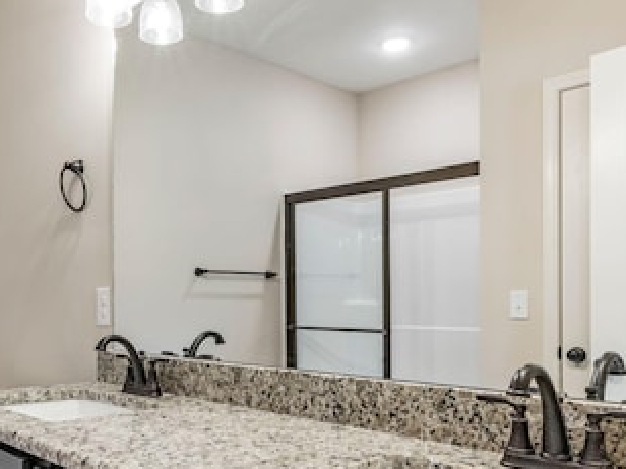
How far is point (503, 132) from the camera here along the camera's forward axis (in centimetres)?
124

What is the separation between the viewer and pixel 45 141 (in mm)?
2239

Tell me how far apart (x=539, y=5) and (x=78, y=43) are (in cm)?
149

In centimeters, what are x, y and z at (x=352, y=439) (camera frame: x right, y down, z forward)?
(7, 39, 121)

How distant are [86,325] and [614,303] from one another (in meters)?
1.53

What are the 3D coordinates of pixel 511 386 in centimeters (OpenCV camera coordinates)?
(31, 25, 108)

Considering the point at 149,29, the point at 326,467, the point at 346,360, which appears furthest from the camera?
the point at 149,29

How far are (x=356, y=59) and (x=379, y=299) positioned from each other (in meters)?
0.52

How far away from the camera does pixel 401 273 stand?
4.55ft

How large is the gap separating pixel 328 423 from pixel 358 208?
0.47 meters

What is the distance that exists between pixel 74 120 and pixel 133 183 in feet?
1.33

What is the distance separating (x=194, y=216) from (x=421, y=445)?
93 centimetres

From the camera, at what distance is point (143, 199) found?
1.89m

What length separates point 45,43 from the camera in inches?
89.0

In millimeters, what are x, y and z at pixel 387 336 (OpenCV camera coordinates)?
(149, 216, 1370)

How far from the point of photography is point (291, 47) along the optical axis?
5.30ft

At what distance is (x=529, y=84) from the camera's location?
1217 millimetres

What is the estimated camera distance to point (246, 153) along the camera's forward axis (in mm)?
1696

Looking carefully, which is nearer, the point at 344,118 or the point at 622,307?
the point at 622,307

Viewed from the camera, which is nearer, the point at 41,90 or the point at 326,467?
the point at 326,467

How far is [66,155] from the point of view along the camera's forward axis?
84.0 inches

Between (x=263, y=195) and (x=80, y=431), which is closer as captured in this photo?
(x=80, y=431)

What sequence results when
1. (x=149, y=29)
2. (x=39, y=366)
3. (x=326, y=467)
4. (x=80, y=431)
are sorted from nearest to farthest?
(x=326, y=467) → (x=80, y=431) → (x=149, y=29) → (x=39, y=366)
